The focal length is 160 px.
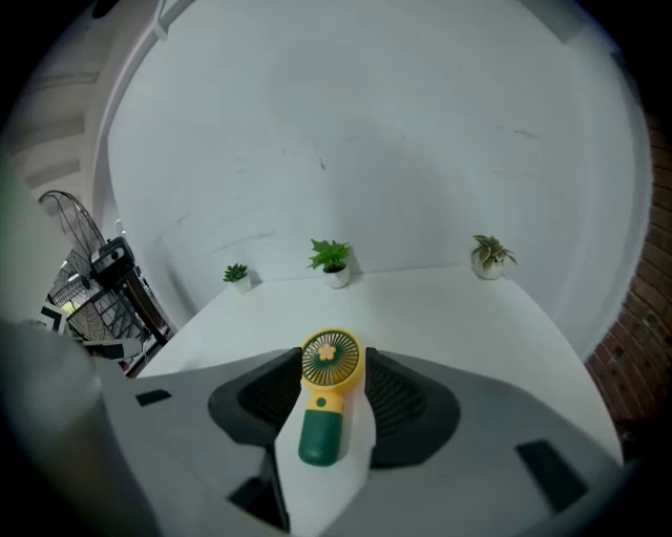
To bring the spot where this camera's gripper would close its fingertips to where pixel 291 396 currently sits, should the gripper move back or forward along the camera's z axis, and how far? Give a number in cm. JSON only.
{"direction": "back", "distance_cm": 2.7}

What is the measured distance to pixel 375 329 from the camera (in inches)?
9.03

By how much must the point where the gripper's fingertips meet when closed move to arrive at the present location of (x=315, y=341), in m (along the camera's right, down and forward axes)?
(-0.016, 0.027, 0.064)

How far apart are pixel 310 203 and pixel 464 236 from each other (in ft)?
1.112

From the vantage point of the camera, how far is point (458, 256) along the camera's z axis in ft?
0.984

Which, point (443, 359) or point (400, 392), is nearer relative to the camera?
point (400, 392)

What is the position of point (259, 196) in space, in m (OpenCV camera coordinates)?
(-0.181, -0.177, 0.335)

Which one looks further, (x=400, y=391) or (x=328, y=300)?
(x=328, y=300)

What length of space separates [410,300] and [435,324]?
2.56 inches

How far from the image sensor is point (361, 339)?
0.219 meters

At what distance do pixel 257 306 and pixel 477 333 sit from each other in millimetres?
420

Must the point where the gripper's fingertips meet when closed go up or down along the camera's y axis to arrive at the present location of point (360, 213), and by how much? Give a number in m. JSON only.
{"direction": "up", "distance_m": 0.171}

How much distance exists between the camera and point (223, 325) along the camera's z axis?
0.308 m

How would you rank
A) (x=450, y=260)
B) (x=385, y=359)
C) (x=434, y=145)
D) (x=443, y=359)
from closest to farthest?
(x=385, y=359), (x=443, y=359), (x=434, y=145), (x=450, y=260)

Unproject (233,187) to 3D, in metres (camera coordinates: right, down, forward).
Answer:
(-0.260, -0.214, 0.334)

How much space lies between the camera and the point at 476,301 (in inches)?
8.41

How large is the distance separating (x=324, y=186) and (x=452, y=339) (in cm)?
34.3

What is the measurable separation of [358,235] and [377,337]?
20.8 centimetres

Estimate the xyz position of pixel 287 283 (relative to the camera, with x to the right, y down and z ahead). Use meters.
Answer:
(-0.130, 0.034, 0.411)

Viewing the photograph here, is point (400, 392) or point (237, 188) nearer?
point (400, 392)

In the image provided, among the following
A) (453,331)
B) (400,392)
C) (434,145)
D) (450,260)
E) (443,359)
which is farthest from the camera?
(450,260)

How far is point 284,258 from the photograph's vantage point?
0.398 meters

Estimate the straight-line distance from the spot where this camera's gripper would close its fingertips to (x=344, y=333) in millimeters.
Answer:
69

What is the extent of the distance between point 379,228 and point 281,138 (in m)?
0.282

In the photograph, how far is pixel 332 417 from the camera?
110mm

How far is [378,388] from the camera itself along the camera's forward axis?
7.7 cm

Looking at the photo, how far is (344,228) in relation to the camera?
33.2 centimetres
